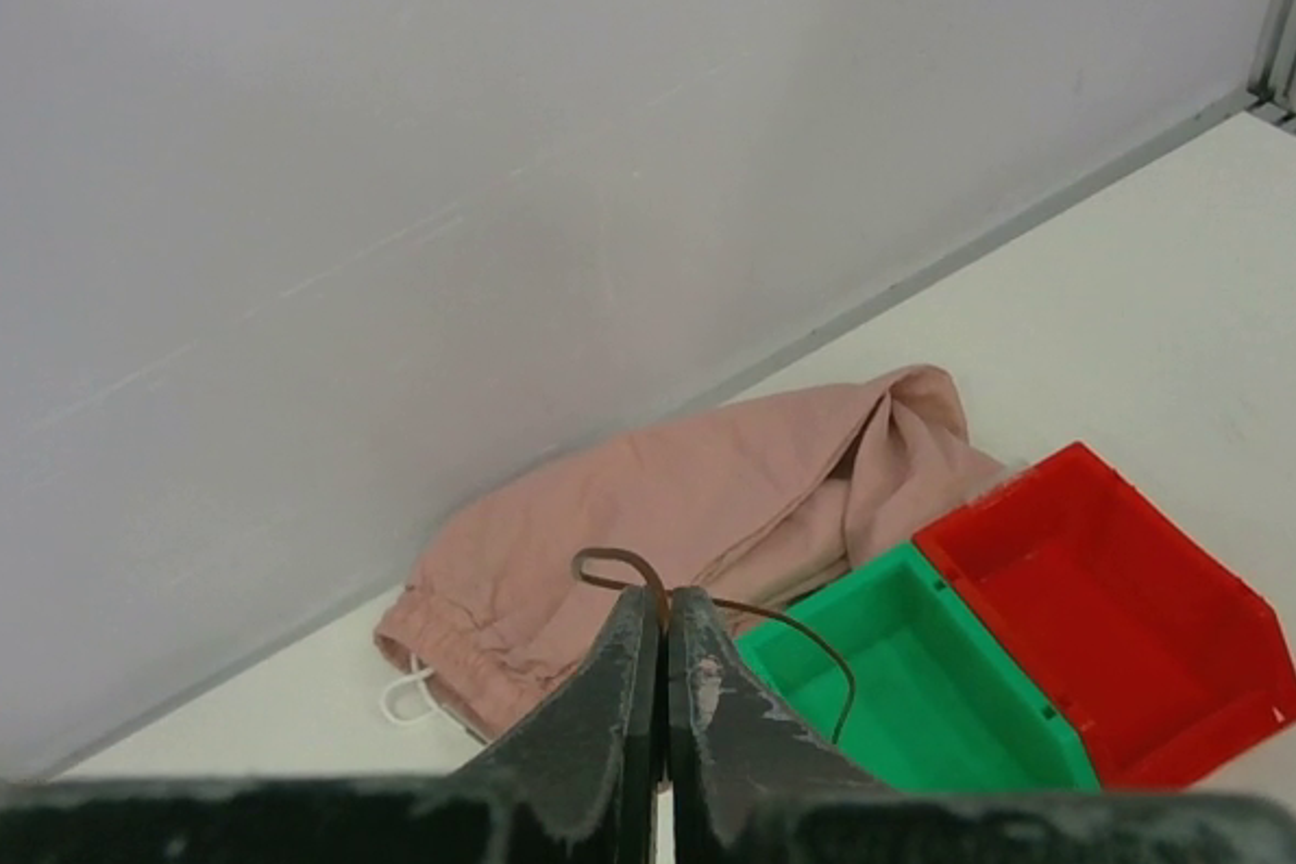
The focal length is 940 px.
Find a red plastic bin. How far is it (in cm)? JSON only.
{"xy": [1142, 636], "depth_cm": 55.3}
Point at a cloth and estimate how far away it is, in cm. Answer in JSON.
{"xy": [763, 492], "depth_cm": 60.3}
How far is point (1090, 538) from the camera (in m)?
0.57
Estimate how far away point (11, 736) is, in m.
0.65
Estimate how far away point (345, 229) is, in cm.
53.3
